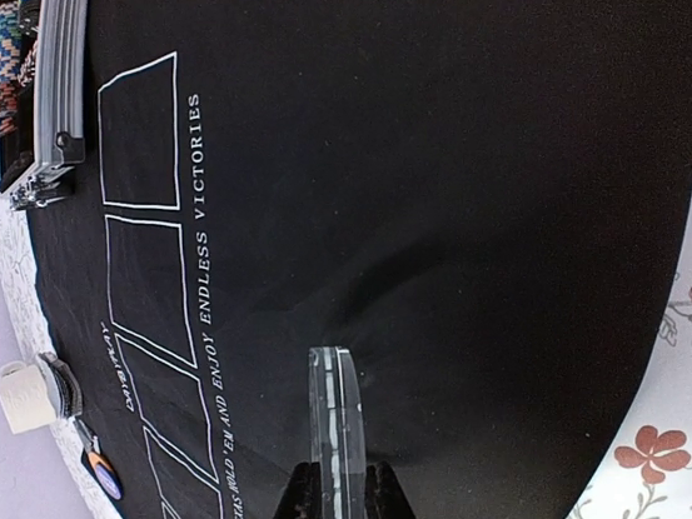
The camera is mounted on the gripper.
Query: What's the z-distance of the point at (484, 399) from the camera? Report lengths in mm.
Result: 103 mm
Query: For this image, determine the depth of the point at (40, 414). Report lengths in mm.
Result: 521 mm
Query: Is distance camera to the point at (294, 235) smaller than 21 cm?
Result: yes
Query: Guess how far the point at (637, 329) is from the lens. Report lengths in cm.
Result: 7.6 cm
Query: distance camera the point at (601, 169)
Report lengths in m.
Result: 0.076 m
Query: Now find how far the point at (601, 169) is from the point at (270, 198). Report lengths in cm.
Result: 10.0 cm
